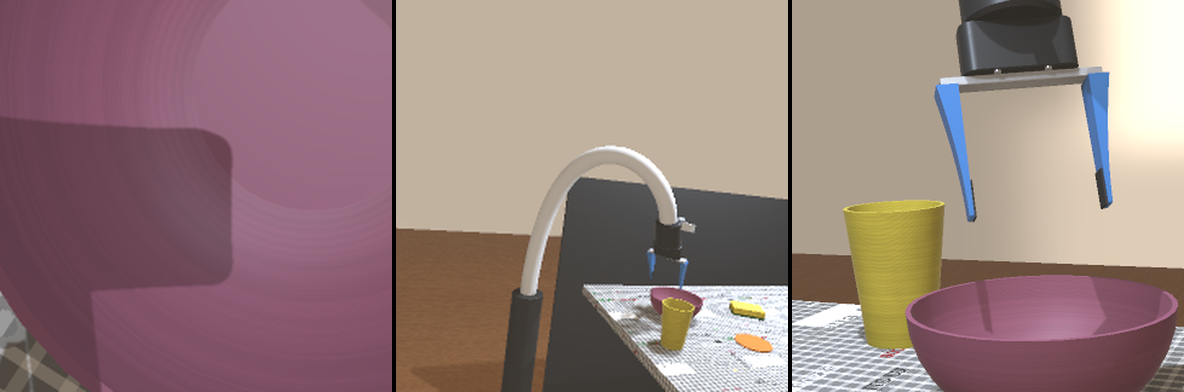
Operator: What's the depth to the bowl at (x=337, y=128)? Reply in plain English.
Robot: It's roughly 24.7 cm from the lens.
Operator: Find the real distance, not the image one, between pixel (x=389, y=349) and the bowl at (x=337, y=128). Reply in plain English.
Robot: Straight line: 5.7 cm.
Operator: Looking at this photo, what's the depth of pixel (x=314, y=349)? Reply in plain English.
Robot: Pixel (x=314, y=349) sits about 23.4 cm away.
